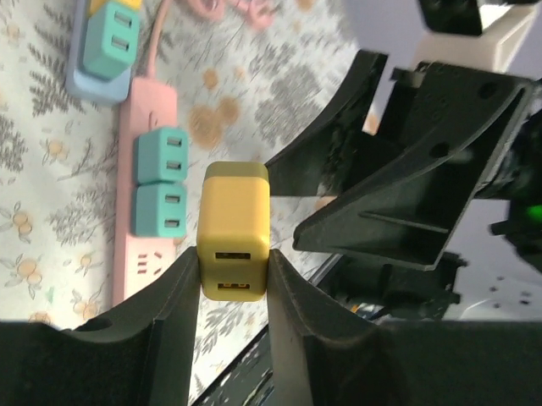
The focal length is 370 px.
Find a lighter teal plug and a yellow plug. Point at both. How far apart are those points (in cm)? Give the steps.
Lighter teal plug: at (112, 27), depth ≈ 24.6 cm
Yellow plug: at (234, 217), depth ≈ 12.8 cm
Offset across the image ≈ 15.2 cm
Depth offset = 24.6 − 12.8 = 11.8 cm
Total distance = √(offset across the image² + depth offset²) = √(15.2² + 11.8²) = 19.2 cm
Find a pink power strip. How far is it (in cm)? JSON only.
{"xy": [144, 260], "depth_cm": 30.0}
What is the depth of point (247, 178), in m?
0.143
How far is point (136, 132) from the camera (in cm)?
30.2
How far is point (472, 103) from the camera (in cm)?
17.0
